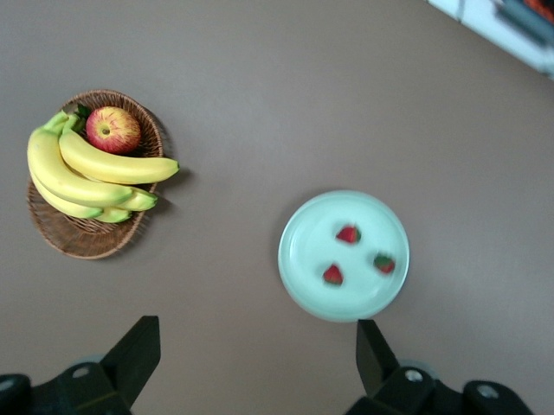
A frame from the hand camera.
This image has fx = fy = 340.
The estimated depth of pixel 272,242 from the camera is 54.8 centimetres.
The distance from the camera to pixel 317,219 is 53.2 centimetres.
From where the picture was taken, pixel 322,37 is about 51.9 centimetres away.
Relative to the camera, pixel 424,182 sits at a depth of 52.1 centimetres.
